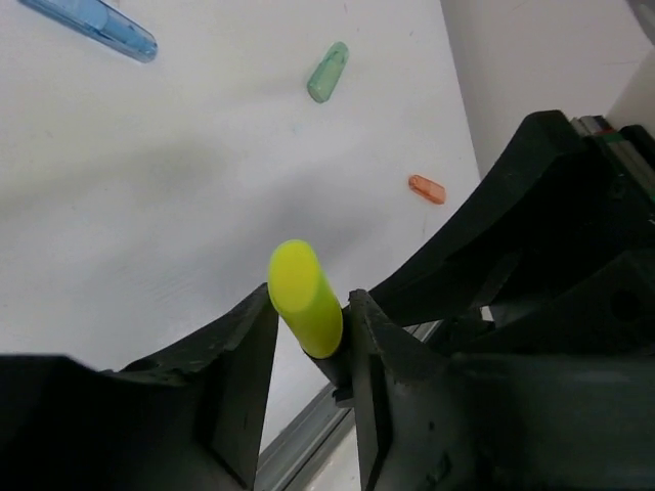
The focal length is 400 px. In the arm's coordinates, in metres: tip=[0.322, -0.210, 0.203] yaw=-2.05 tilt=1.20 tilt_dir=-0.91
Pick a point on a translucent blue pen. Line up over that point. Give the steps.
Translucent blue pen: pixel (97, 24)
Spot straight below the gripper: (120, 294)
Gap right in the image ≈ -0.034 m
Gap up in the image ≈ 0.177 m
Image right, in the arm's axes = (cos(yaw), sin(yaw)) = (cos(-2.05), sin(-2.05)) = (-0.461, -0.887)
Image up, in the arm's axes = (-sin(yaw), cos(yaw)) = (0.887, -0.461)
Move = gap right * image right + gap up * image up = -0.034 * (-0.461, -0.887) + 0.177 * (0.887, -0.461) = (0.173, -0.051) m
Goal = tip + move = (0.322, -0.210) + (0.173, -0.051) = (0.495, -0.261) m
Length of the move = sqrt(0.173^2 + (-0.051)^2) = 0.180 m
Lined up already (within 0.02 m)? 0.180 >= 0.02, so no
